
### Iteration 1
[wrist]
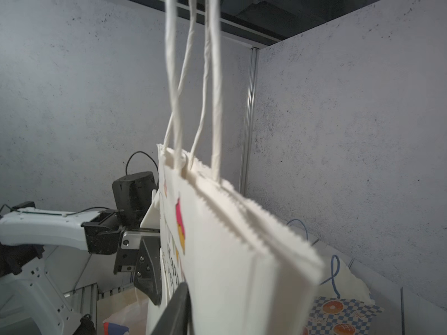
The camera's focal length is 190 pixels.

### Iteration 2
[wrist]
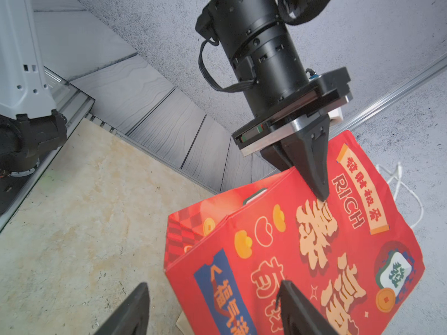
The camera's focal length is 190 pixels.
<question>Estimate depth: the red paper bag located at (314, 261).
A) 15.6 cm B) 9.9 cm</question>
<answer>A) 15.6 cm</answer>
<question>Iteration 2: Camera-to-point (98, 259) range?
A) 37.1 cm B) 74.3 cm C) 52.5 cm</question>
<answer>A) 37.1 cm</answer>
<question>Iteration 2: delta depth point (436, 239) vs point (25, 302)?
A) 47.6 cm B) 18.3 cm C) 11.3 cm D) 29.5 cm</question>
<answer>B) 18.3 cm</answer>
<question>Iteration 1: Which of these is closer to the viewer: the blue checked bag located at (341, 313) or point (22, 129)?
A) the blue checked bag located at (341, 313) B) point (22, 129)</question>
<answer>A) the blue checked bag located at (341, 313)</answer>
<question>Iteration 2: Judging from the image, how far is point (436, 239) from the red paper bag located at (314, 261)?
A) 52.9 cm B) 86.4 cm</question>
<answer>A) 52.9 cm</answer>
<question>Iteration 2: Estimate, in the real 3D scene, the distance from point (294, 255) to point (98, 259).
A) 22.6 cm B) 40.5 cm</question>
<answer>B) 40.5 cm</answer>
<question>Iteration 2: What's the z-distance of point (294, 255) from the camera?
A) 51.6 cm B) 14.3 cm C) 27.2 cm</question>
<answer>B) 14.3 cm</answer>
